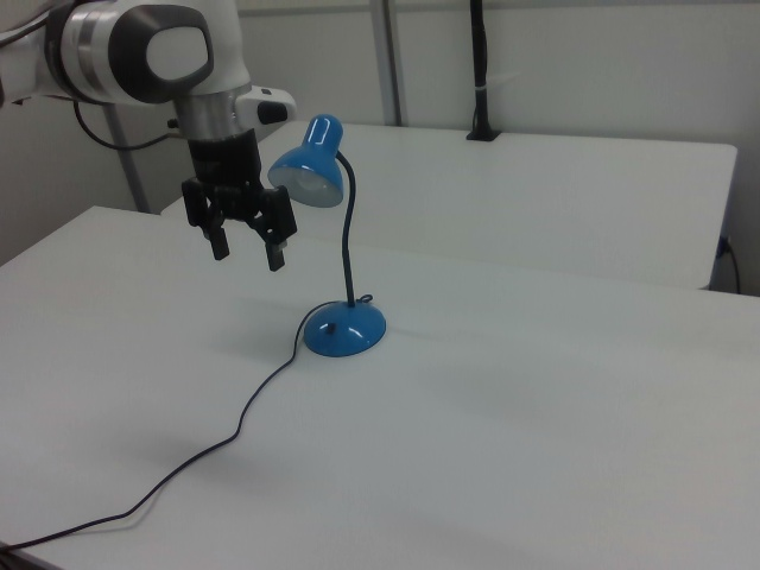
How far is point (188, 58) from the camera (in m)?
0.69
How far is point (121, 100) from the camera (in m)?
0.69
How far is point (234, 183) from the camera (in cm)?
80.4
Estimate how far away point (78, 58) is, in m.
0.67
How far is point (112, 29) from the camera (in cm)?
64.8
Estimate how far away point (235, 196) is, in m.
0.83
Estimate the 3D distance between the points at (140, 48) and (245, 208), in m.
0.23
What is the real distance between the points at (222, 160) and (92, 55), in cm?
17.5
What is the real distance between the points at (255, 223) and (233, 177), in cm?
6.0
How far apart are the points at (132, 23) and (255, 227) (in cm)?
26.1
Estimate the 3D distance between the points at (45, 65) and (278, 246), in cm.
30.3
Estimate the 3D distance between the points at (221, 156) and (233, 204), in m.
0.06
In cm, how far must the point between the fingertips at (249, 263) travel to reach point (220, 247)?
4.5
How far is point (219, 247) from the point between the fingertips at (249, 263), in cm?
4.6
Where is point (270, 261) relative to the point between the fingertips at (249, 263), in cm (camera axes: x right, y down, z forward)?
3.1, 0.0, -3.7
